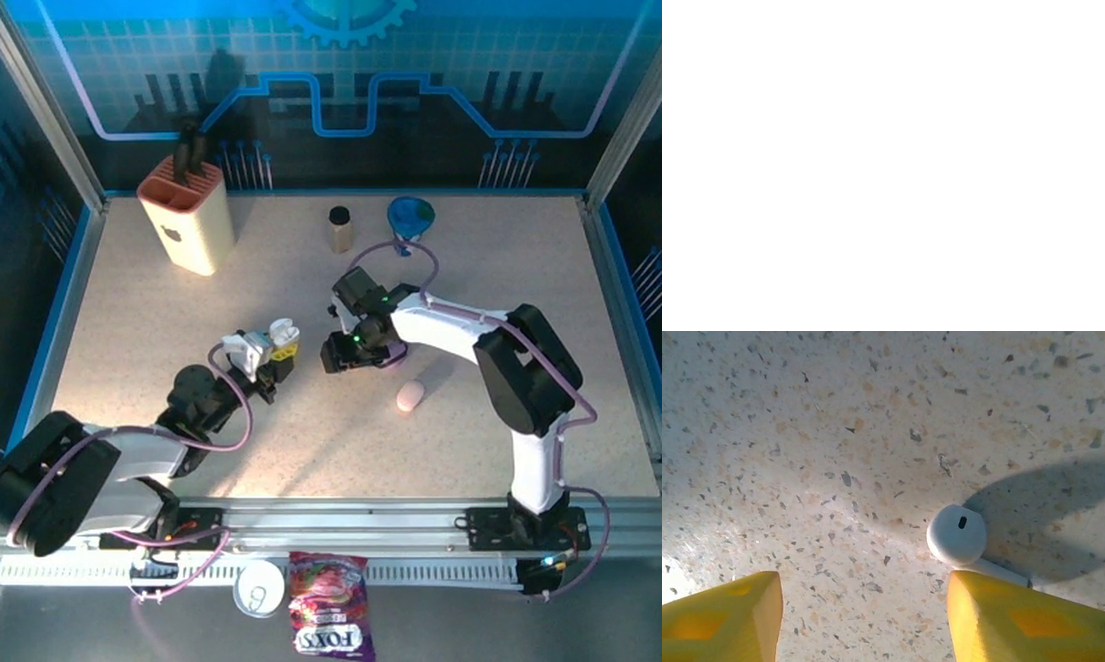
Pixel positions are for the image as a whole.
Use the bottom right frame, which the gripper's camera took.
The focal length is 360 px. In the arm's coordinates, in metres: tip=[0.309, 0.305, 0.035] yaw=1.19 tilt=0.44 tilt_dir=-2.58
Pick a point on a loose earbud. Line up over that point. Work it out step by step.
Loose earbud: at (958, 536)
Spot straight below the gripper: (890, 550)
Offset right in the image ≈ 0.022 m
Offset up in the image ≈ 0.011 m
Image right, in the arm's axes = (cos(yaw), sin(yaw)) = (cos(1.19), sin(1.19)) = (0.372, 0.928)
Image up, in the arm's axes = (-sin(yaw), cos(yaw)) = (-0.928, 0.372)
Move = offset right * image right + offset up * image up = 0.022 * (0.372, 0.928) + 0.011 * (-0.928, 0.372) = (-0.002, 0.025) m
New position = tip + move = (0.309, 0.305) + (-0.002, 0.025) = (0.307, 0.330) m
Distance to move = sqrt((-0.002)^2 + 0.025^2) = 0.025 m
Lined up to begin with (within 0.02 m)? 0.025 >= 0.02, so no
